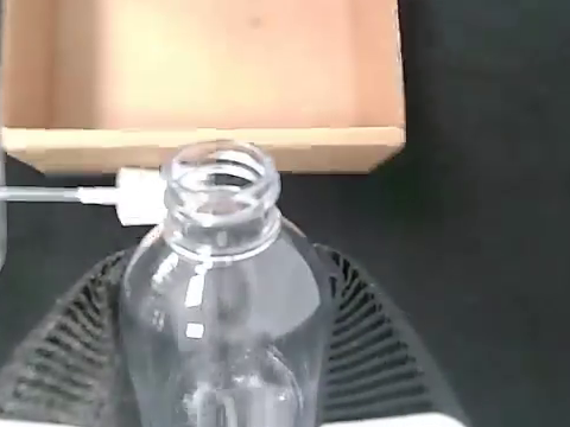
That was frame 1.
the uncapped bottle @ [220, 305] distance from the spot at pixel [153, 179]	14.4 centimetres
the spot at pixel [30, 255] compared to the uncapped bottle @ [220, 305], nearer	The uncapped bottle @ [220, 305]
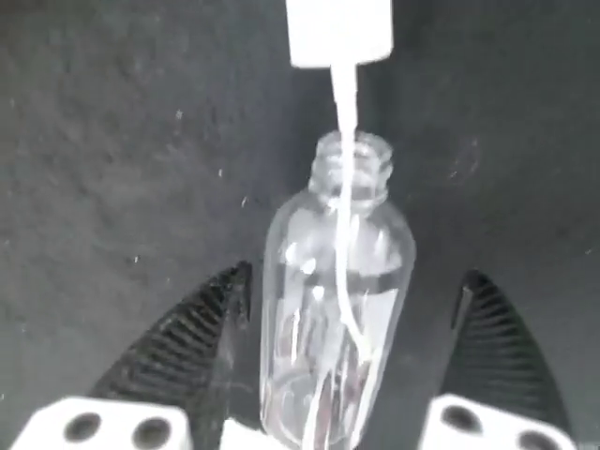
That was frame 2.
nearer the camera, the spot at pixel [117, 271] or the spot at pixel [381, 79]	The spot at pixel [381, 79]
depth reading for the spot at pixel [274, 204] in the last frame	14.2 centimetres
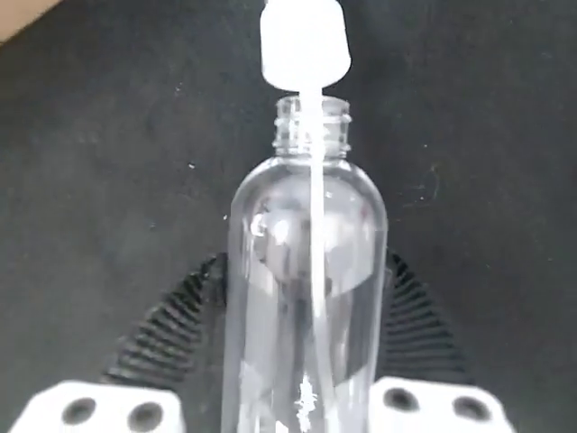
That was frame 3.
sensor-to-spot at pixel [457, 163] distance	14.7 centimetres
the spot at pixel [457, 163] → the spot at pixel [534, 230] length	3.9 centimetres
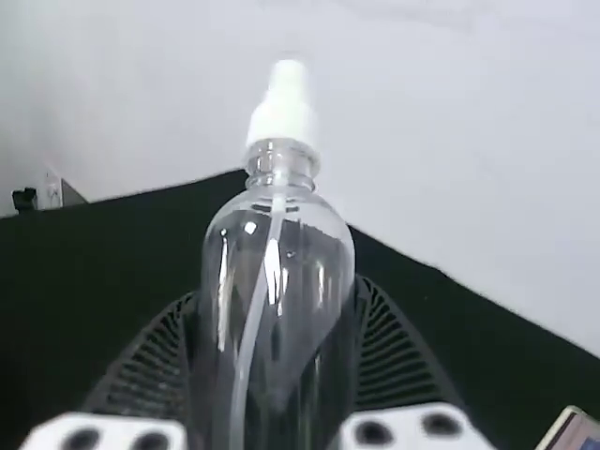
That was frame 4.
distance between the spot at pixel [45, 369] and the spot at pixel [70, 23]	85.2 centimetres
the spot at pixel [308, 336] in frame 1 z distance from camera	10.6 centimetres
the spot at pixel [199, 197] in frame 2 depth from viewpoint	14.4 centimetres
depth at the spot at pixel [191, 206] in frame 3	15.1 centimetres
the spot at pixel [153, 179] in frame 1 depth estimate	23.4 centimetres
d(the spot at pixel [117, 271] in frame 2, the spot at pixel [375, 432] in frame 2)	14.5 centimetres
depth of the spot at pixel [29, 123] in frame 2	13.3 centimetres
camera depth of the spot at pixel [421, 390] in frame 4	8.5 centimetres
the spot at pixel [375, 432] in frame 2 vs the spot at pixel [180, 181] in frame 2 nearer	The spot at pixel [180, 181] in frame 2
